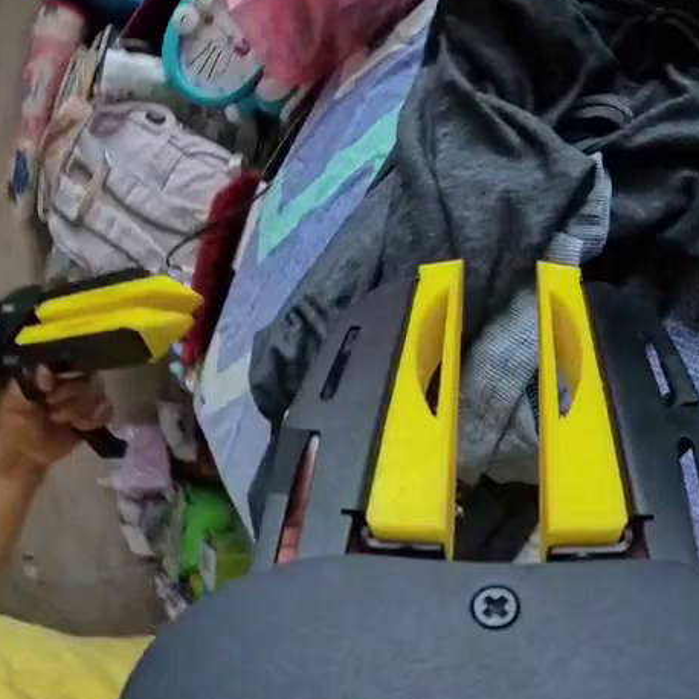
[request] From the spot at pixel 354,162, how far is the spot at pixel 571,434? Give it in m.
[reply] 0.423
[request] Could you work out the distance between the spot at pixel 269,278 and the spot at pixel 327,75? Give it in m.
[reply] 0.336
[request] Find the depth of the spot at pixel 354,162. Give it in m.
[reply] 0.432
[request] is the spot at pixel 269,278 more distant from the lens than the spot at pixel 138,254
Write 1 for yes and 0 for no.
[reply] 0
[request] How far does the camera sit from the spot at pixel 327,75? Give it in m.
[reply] 0.591
